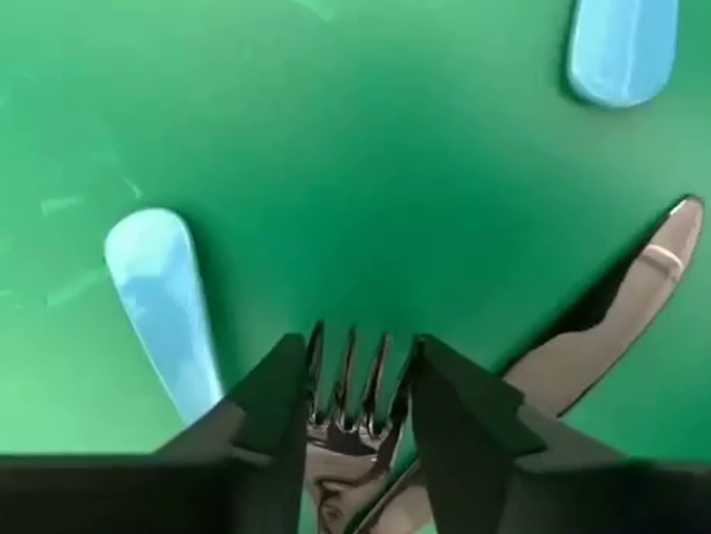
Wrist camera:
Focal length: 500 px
Could you figure out which of the spot at [280, 441] and the fork at [343, 458] is farther away? Answer: fork at [343, 458]
Is the spot at [155, 58] at a shallower depth than the spot at [25, 423]? Yes or no? Answer: Yes.
For this image, determine the depth of the spot at [311, 458]. Give it in cm. Just the number. Answer: 12.1
